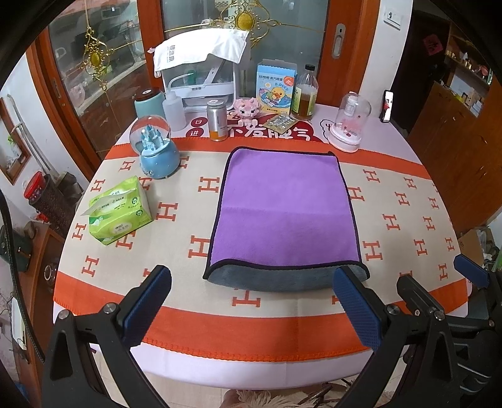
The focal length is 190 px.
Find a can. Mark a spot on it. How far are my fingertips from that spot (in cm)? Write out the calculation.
Where the fingertips would meet: at (249, 263), depth ≈ 13.1 cm
Can: at (217, 120), depth ≈ 45.5 cm
Ahead = object depth - fingertip depth = 45.5 - 13.1 = 32.4 cm
Right of the fingertips ≈ -8.2 cm
Down from the fingertips ≈ -27.3 cm
Distance = sqrt(ahead^2 + right^2 + down^2) = sqrt(32.4^2 + (-8.2)^2 + (-27.3)^2) = 43.2 cm
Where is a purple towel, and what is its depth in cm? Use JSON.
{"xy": [284, 209], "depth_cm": 38.8}
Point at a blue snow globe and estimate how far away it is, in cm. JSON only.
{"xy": [155, 151], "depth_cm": 37.8}
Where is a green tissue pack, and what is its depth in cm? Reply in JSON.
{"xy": [118, 210], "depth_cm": 31.1}
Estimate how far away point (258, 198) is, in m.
0.399
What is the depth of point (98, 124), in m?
0.821
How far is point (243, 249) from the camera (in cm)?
34.0
